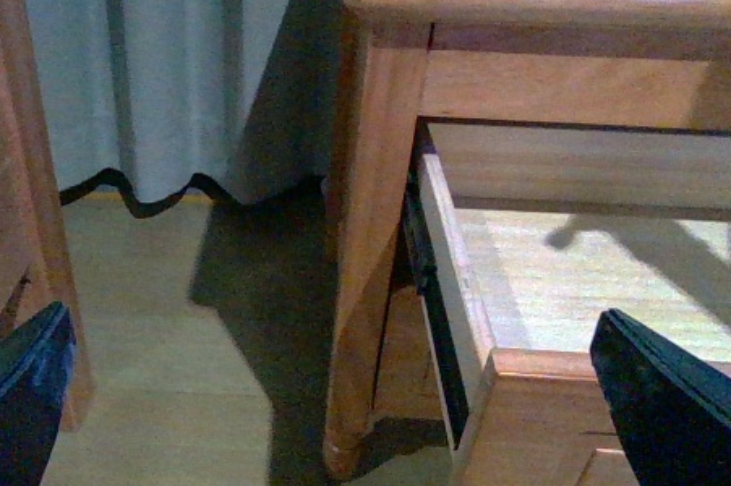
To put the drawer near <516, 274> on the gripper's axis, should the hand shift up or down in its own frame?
Down

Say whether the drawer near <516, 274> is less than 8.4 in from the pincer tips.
No

